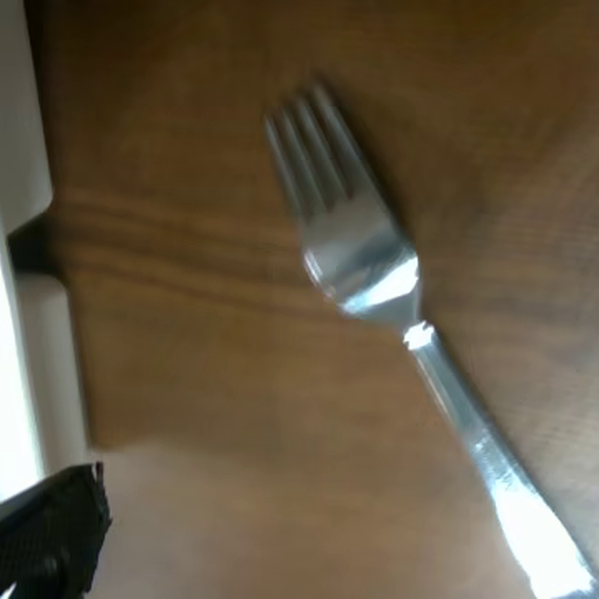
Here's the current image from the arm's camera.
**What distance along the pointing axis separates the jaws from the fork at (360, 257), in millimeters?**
72

